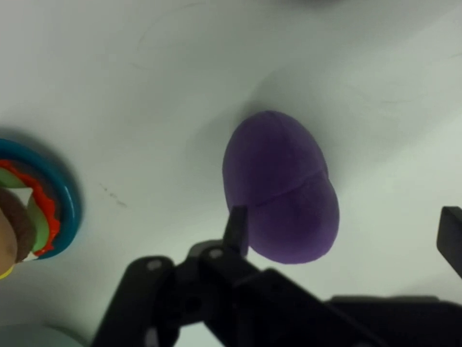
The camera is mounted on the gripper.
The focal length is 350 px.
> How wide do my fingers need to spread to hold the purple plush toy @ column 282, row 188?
5.8 cm
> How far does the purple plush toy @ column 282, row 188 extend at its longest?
8.5 cm
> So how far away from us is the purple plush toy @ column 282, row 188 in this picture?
17.6 cm
